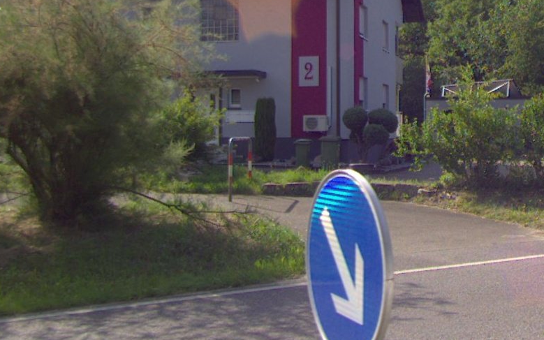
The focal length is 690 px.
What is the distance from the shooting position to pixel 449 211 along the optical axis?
37.4 feet

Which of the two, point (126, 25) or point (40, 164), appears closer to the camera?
point (126, 25)

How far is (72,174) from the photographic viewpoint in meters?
9.77

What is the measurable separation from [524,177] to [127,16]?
8354 millimetres

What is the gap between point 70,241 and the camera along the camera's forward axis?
877cm

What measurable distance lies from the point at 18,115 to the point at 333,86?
15.3 m

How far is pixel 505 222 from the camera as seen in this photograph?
10307 mm

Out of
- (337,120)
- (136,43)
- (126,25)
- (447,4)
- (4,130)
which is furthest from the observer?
(447,4)

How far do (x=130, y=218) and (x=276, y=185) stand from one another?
5.08 meters

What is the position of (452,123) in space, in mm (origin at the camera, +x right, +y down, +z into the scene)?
(3842, -954, 14385)

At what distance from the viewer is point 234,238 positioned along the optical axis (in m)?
8.94

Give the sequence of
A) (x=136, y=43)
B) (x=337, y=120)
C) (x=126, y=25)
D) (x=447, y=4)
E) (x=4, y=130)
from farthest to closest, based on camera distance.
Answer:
(x=447, y=4)
(x=337, y=120)
(x=4, y=130)
(x=126, y=25)
(x=136, y=43)

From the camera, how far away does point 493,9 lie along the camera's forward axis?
51.8 meters

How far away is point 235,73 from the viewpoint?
82.6 feet

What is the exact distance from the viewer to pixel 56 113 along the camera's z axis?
8702 mm

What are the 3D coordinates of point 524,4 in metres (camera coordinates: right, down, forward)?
(18.28, -11.62, 47.46)

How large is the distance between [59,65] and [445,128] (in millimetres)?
7695

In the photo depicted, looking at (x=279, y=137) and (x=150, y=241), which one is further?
(x=279, y=137)

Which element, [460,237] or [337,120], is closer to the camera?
[460,237]

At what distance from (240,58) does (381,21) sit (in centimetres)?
771

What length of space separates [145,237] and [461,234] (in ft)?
13.5

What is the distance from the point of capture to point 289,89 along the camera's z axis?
80.3 feet

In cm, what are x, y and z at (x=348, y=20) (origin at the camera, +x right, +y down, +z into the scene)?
(271, -510, 2424)
